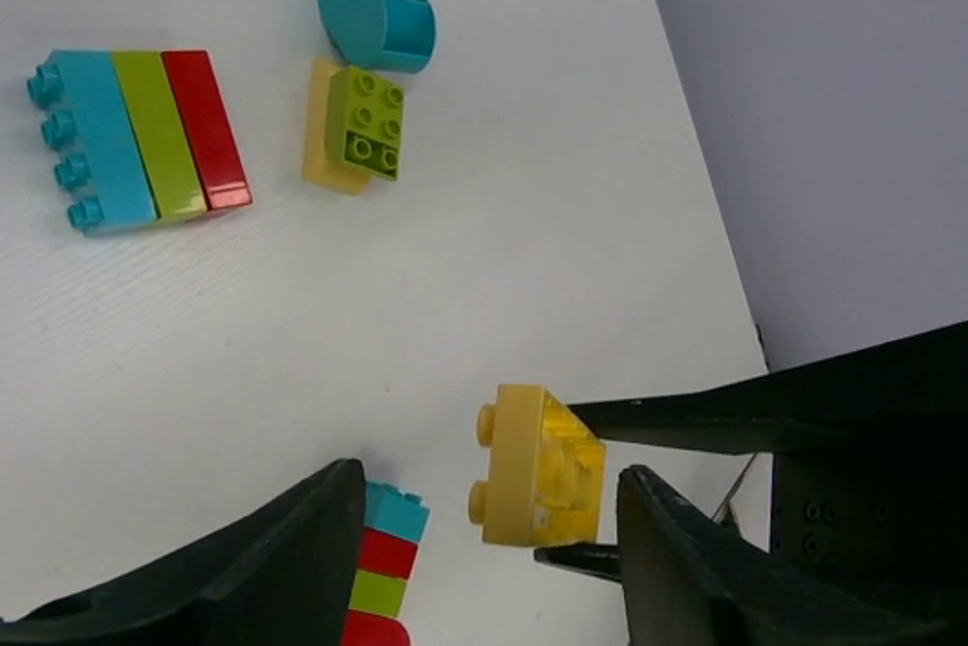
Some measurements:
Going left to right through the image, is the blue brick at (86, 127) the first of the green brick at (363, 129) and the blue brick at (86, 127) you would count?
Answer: yes
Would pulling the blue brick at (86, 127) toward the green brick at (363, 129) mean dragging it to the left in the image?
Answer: no
